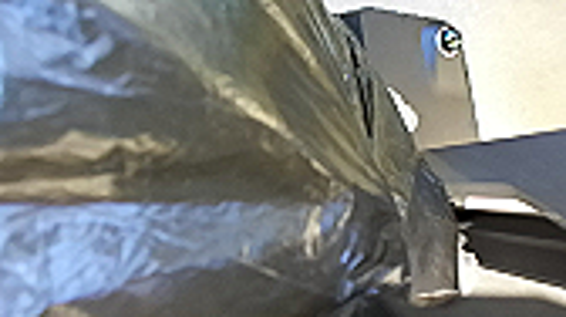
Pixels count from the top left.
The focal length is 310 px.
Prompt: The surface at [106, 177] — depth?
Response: 10 centimetres

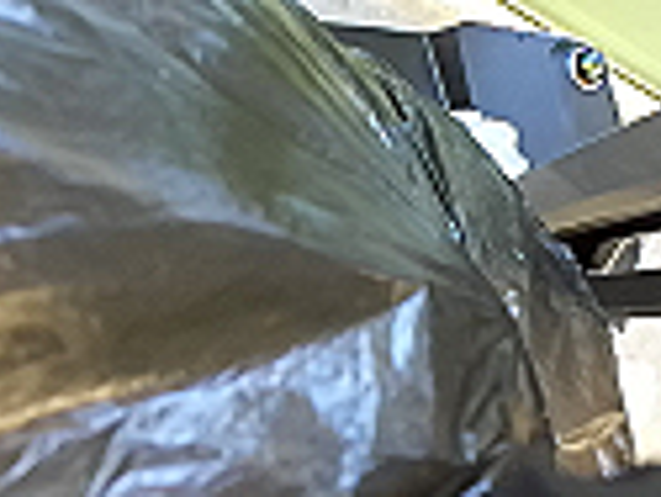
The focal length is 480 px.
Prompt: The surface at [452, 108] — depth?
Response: 57 centimetres

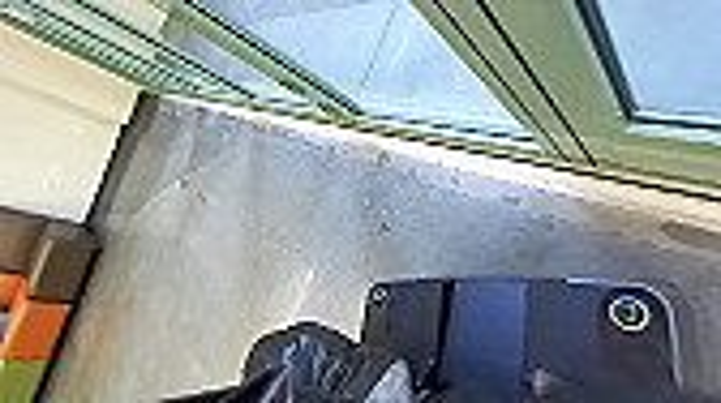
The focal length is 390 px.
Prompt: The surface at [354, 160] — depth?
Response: 158 centimetres

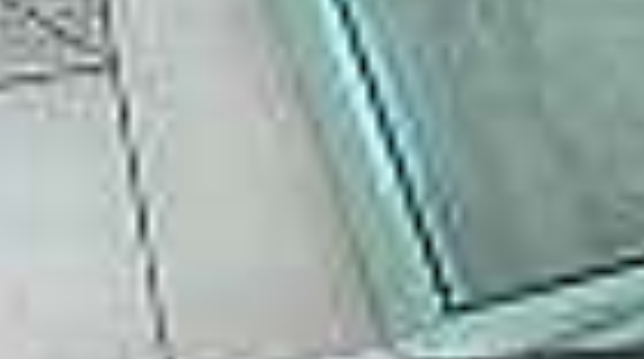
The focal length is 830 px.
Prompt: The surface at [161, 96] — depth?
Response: 121 centimetres

